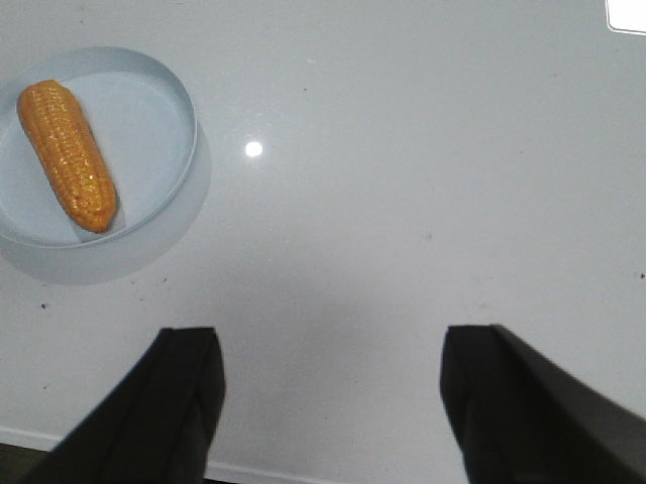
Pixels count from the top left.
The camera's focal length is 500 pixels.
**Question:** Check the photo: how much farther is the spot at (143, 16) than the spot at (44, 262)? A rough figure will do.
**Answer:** approx. 91 mm

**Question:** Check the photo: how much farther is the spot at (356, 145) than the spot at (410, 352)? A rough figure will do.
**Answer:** approx. 64 mm

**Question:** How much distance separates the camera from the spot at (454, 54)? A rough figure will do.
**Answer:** approx. 438 mm

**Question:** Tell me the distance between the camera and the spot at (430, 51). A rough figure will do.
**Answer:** approx. 440 mm

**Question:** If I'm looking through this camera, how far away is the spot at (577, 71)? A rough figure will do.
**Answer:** approx. 427 mm

